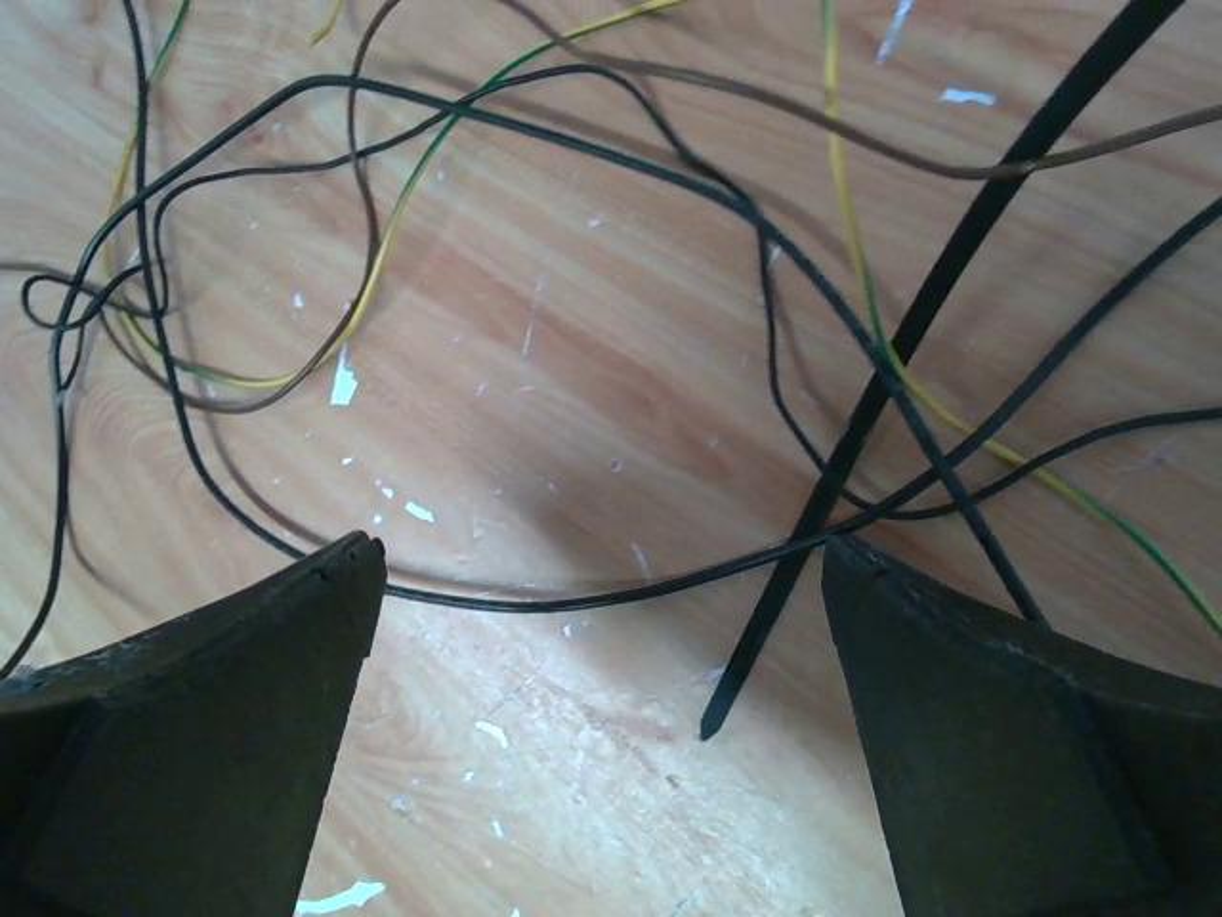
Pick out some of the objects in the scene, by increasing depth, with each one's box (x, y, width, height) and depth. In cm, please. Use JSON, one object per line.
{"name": "black cable", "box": [886, 407, 336, 115], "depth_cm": 13.1}
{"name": "black cable", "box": [701, 0, 481, 739], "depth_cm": 13.7}
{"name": "black cable", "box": [21, 266, 130, 66], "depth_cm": 23.0}

